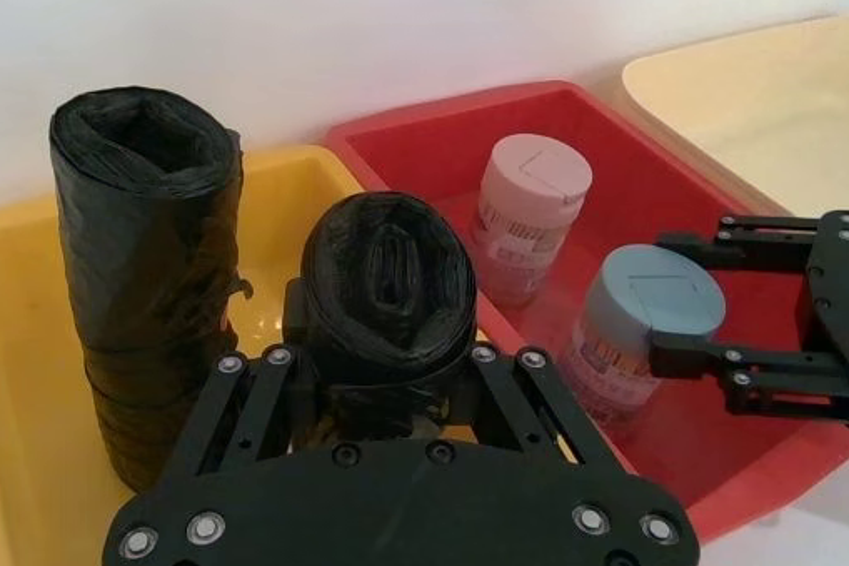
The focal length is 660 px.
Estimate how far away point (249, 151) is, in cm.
34.6
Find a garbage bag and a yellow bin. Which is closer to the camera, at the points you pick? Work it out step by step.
Garbage bag: at (149, 176), depth ≈ 16.2 cm
Yellow bin: at (42, 490), depth ≈ 26.8 cm
Compare the depths: 16.2 < 26.8
Closer: garbage bag
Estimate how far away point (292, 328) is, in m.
0.156
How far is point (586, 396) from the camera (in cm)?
30.1
